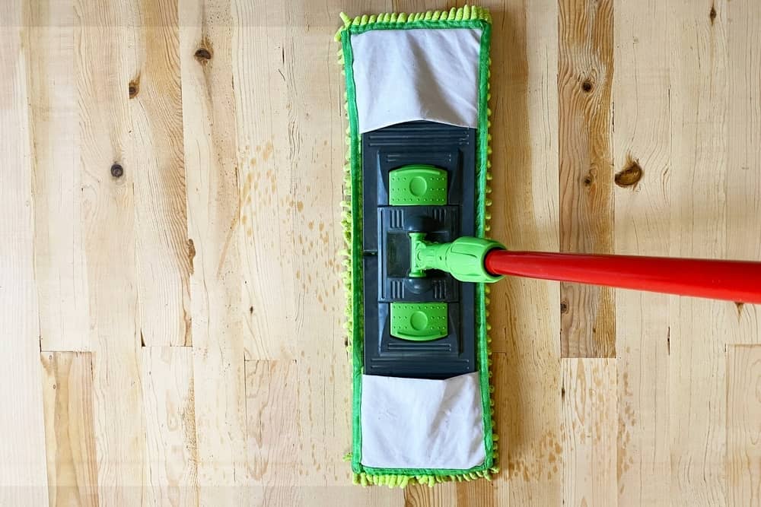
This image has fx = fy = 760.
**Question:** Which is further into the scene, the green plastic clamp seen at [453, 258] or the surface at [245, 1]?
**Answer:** The surface at [245, 1] is the farther one.

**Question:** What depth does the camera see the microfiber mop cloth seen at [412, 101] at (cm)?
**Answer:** The microfiber mop cloth seen at [412, 101] sits about 72 cm away.

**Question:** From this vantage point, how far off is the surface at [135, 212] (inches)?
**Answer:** About 30 in from the camera.

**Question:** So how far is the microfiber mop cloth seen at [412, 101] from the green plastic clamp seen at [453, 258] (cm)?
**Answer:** Around 18 cm.

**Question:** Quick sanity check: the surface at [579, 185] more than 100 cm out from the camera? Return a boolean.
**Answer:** False

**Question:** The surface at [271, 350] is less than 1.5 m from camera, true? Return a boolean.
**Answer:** True

